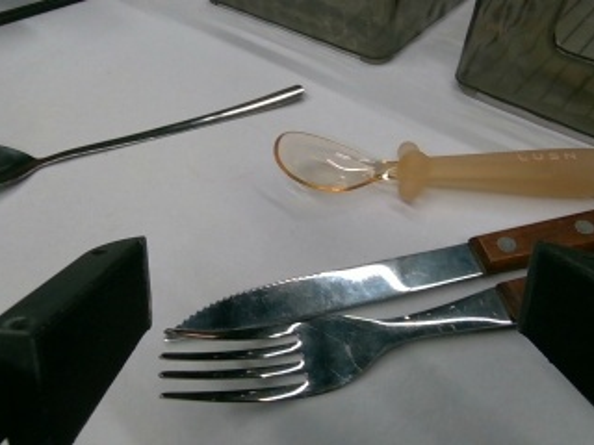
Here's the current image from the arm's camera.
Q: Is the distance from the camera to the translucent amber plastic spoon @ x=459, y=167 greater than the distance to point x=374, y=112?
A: nope
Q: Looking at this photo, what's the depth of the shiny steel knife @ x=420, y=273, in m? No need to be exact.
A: Maybe 0.14 m.
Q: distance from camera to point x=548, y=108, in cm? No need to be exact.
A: The depth is 17 cm.
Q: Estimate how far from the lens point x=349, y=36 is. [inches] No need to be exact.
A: Looks like 8 in.
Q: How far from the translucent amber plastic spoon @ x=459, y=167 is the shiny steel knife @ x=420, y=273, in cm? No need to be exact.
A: I'd say 5 cm.
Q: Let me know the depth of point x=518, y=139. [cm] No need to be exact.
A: 18 cm, roughly.
